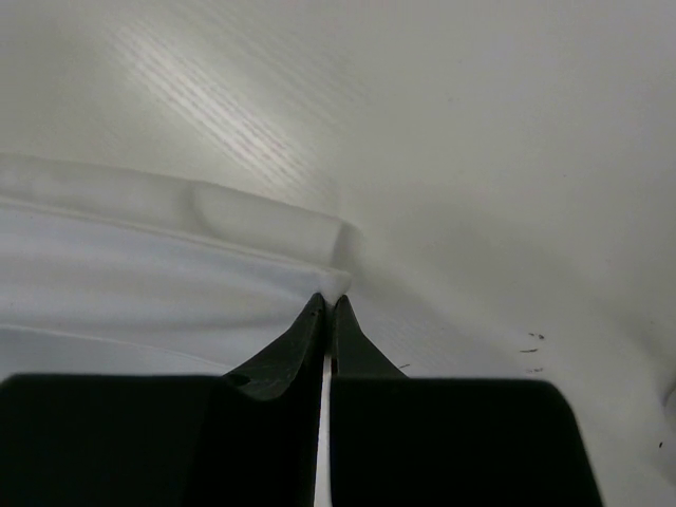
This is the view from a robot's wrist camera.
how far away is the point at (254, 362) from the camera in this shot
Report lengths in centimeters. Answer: I'd estimate 8.6 cm.
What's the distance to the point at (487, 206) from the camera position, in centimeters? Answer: Close to 25.2 cm.
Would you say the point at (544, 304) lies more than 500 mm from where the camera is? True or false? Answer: False.
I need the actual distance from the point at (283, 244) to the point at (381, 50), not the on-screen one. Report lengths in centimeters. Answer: 12.7 cm or so.
